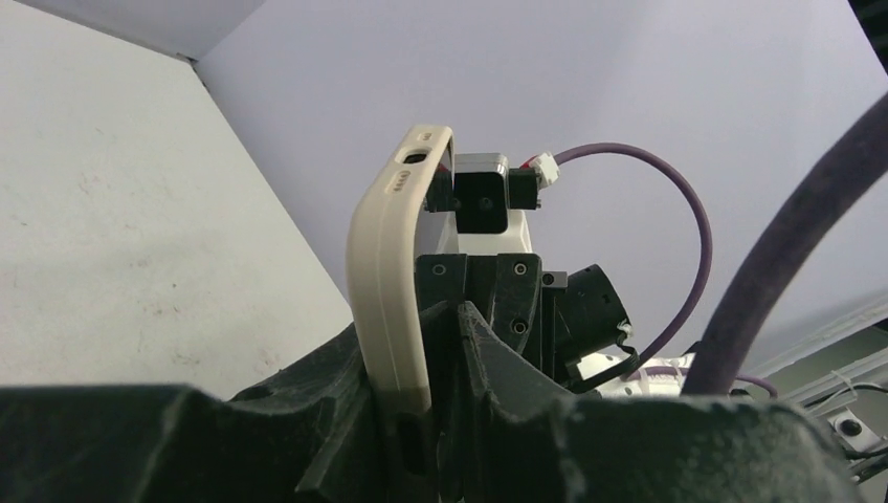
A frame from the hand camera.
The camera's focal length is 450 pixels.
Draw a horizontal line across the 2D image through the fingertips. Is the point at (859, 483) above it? No
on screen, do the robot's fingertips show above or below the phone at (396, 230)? Below
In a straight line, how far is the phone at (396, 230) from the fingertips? Roughly 72 mm
